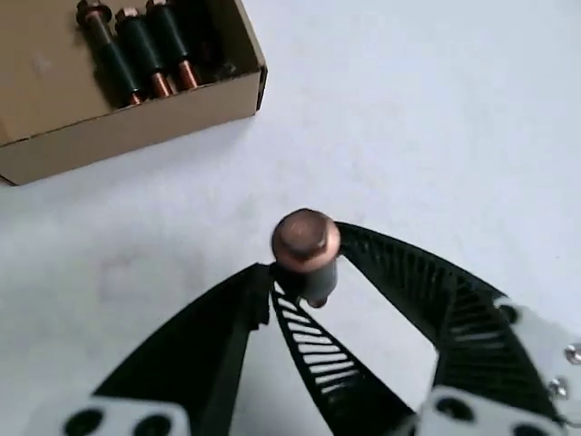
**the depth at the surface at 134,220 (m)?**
The surface at 134,220 sits about 0.244 meters away.

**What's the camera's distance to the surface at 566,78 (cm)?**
That's 31.7 centimeters.

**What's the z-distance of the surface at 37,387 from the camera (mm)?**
218 millimeters from the camera.

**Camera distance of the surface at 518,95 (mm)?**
Estimated at 306 millimeters.

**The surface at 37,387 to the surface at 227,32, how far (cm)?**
Roughly 22.8 centimeters in a straight line.

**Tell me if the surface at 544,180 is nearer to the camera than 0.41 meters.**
yes

